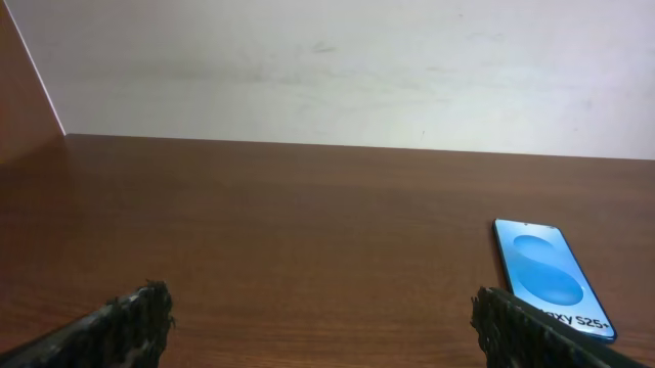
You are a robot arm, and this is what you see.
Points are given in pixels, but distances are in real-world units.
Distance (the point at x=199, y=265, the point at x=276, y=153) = 29 cm.
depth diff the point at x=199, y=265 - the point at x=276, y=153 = -25 cm.
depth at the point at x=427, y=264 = 36 cm.
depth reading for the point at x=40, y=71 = 61 cm.
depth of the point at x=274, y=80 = 59 cm.
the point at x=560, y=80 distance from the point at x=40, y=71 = 92 cm.
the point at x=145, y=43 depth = 57 cm.
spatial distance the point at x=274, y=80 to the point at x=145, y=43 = 23 cm.
